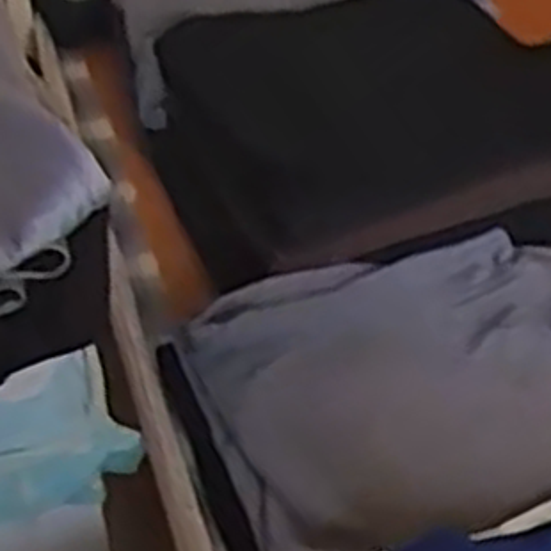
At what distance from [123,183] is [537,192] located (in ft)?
1.254

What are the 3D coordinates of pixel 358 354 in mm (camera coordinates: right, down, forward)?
(62, 60, 963)

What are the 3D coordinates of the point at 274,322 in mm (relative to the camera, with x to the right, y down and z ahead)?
(-1, 36, 975)

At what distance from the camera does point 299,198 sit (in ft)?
4.066

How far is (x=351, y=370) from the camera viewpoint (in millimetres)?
951

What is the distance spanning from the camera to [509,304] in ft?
3.371

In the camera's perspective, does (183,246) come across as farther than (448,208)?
Yes

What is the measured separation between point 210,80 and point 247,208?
5.57 inches

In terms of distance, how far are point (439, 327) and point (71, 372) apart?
290 millimetres

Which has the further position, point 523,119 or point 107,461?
point 523,119

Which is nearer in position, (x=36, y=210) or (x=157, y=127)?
(x=36, y=210)

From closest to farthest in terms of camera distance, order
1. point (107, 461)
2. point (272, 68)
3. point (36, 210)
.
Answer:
point (36, 210)
point (107, 461)
point (272, 68)

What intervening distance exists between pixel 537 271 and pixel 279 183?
29.2 centimetres

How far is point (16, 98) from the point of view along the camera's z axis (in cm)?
83.7

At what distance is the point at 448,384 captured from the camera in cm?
95.6

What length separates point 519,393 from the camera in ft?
3.071

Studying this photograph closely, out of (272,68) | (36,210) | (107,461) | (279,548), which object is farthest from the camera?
(272,68)

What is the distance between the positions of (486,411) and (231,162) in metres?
0.392

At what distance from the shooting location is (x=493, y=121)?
4.016ft

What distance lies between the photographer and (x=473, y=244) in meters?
1.060

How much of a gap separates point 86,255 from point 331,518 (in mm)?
245

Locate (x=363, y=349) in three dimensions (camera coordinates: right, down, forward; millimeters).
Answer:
(66, 56, 966)

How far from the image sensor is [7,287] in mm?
783
